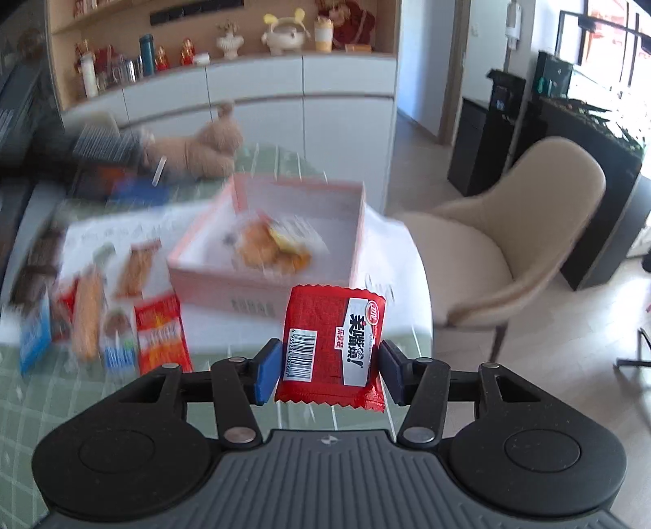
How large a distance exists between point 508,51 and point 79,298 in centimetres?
258.0

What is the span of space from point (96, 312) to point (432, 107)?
3.377 m

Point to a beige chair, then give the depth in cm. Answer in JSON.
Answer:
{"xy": [508, 244], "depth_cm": 88.3}

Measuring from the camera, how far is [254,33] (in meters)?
1.095

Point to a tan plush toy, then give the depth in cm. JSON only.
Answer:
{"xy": [204, 155], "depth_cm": 52.0}

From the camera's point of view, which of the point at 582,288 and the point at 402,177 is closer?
the point at 582,288

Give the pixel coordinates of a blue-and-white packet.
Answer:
[35, 334]

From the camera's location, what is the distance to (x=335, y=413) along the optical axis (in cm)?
25.3

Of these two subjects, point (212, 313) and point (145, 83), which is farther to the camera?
point (145, 83)

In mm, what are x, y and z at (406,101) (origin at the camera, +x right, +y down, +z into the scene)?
(940, -2070, 3161)

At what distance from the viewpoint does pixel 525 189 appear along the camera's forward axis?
2.585 ft

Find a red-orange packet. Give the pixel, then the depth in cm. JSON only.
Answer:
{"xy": [163, 334], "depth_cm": 29.4}

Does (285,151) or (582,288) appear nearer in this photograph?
(285,151)

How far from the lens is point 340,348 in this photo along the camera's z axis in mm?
126

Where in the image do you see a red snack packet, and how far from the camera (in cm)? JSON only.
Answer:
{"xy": [331, 346], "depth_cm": 12.7}

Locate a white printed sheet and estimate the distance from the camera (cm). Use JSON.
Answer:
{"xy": [102, 232], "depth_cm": 44.6}

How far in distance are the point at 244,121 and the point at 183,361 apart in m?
1.249

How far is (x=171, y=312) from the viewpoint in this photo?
0.318m

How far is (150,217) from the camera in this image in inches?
18.58

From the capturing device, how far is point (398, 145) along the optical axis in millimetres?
2739

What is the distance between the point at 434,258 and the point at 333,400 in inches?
34.71

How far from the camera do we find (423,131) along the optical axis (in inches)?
121.07

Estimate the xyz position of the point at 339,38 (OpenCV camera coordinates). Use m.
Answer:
(0.057, -1.188, 1.193)
